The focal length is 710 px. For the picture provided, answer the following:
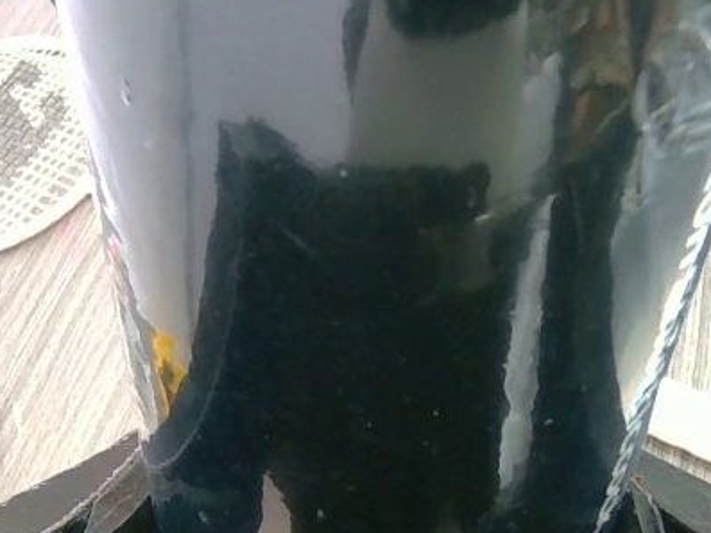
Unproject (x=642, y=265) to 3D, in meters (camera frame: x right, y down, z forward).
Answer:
(0.025, 0.000, 0.061)

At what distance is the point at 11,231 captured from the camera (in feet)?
1.570

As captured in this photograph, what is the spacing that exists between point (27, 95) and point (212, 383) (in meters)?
0.562

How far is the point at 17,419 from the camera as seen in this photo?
400mm

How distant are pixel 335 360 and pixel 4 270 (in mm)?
463

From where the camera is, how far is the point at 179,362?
0.069m

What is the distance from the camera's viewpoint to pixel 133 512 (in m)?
0.091

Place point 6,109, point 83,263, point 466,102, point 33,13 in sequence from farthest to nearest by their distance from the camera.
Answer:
point 33,13
point 6,109
point 83,263
point 466,102

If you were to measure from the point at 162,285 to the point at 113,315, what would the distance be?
38.2 cm

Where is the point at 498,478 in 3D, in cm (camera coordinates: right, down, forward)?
(1.4, 2.1, 6.7)

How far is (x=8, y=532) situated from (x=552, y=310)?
64 mm

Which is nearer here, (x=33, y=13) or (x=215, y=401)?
(x=215, y=401)

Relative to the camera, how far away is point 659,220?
0.195ft

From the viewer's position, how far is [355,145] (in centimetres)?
5.3

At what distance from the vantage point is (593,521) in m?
0.079

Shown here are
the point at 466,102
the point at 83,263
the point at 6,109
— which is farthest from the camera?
the point at 6,109

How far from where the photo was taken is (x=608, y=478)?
0.076 m

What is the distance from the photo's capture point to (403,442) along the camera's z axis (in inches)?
2.51

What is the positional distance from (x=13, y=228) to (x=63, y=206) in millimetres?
36

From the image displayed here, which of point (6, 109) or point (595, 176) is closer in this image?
point (595, 176)

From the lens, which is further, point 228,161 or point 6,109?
point 6,109

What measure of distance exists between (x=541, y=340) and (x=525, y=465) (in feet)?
0.048

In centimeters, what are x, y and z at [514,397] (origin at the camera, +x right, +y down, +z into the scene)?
(1.5, 1.2, 6.3)
